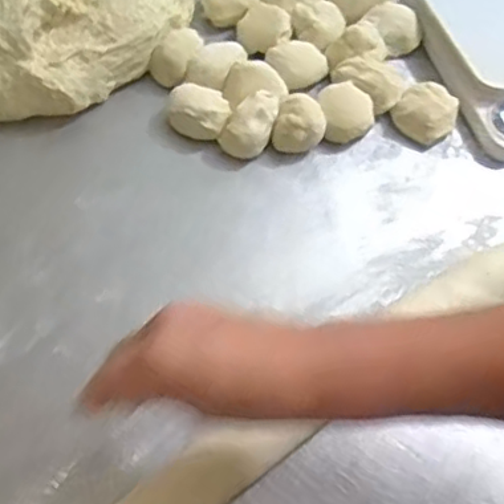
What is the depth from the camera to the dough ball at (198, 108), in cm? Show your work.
Edges: (166, 112), (231, 112)
Real size across the line of sight ≈ 5.3 cm
Apparent size = 231 - 166 = 65 px
Focal length ≈ 760 px
Distance from the camera = focal length * real size / apparent size = 760 * 5.3 / 65 = 62.0 cm
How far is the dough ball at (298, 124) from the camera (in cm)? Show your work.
Edges: (298, 93), (298, 155)
Real size across the line of sight ≈ 5.0 cm
Apparent size = 155 - 93 = 62 px
Distance from the camera = focal length * real size / apparent size = 760 * 5.0 / 62 = 61.3 cm
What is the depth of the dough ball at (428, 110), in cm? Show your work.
Edges: (445, 88), (404, 137)
Real size across the line of sight ≈ 5.3 cm
Apparent size = sqrt((445 - 404)^2 + (137 - 88)^2) = 64 px
Distance from the camera = focal length * real size / apparent size = 760 * 5.3 / 64 = 62.9 cm
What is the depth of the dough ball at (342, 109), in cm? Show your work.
Edges: (346, 81), (346, 145)
Real size across the line of sight ≈ 5.2 cm
Apparent size = 145 - 81 = 64 px
Distance from the camera = focal length * real size / apparent size = 760 * 5.2 / 64 = 61.8 cm
